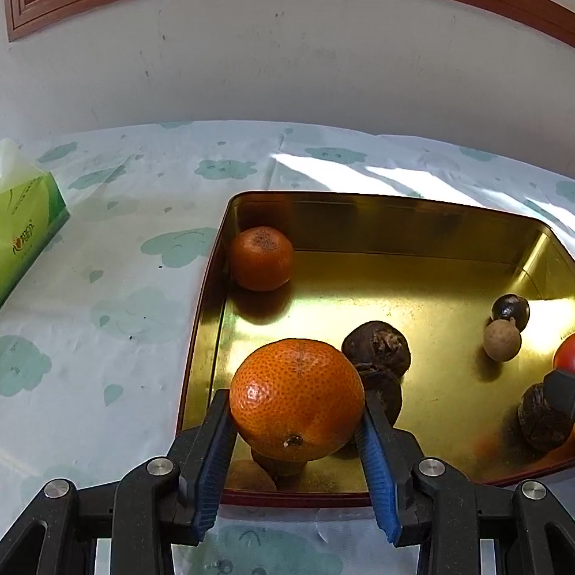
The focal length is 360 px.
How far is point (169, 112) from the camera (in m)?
0.539
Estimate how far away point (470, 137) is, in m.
0.509
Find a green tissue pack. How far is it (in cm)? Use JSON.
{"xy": [8, 214], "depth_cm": 20.8}
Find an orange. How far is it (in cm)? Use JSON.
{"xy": [297, 391], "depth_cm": 9.6}
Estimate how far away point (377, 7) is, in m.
0.380
